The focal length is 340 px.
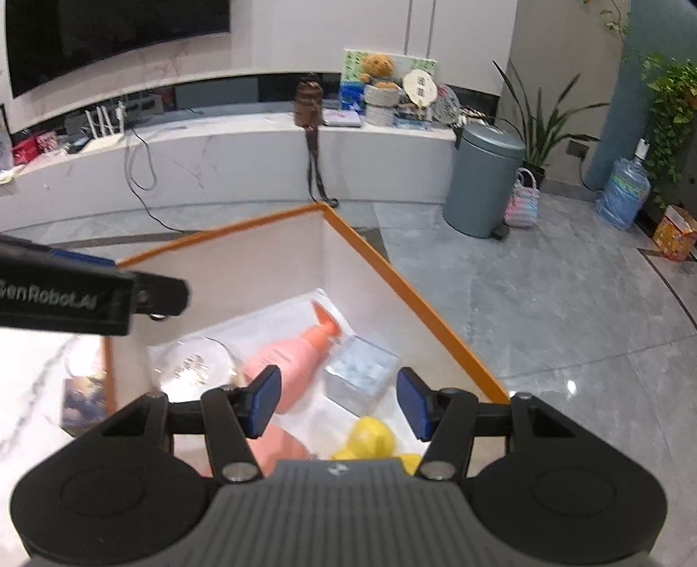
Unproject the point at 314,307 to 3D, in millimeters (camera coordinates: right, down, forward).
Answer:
(-34, 24, 340)

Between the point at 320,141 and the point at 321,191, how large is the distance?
0.208 meters

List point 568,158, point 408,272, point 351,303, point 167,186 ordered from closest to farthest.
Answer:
1. point 351,303
2. point 408,272
3. point 167,186
4. point 568,158

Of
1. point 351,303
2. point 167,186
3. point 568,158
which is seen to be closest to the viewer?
point 351,303

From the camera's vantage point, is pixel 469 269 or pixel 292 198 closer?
pixel 469 269

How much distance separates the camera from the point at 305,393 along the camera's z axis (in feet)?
0.952

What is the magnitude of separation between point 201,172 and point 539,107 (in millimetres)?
1490

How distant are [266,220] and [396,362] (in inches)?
6.64

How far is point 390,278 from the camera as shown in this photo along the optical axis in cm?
26.0

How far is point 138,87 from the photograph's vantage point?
43.23 inches

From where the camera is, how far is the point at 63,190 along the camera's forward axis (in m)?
1.086

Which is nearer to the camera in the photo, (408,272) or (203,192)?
(408,272)

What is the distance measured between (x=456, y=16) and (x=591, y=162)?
121.1cm

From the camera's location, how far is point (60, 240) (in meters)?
1.088

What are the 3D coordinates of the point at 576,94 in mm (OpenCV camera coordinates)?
(1198, -998, 1260)

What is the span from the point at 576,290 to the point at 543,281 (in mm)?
156

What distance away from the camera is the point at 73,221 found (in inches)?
46.71

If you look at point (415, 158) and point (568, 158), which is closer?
point (415, 158)

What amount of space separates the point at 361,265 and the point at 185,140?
1.145m

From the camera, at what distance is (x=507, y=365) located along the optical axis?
32.27 inches

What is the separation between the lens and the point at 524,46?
1.112 m

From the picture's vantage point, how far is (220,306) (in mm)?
326

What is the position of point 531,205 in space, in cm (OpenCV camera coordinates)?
(80.0, -34.4, 129.4)
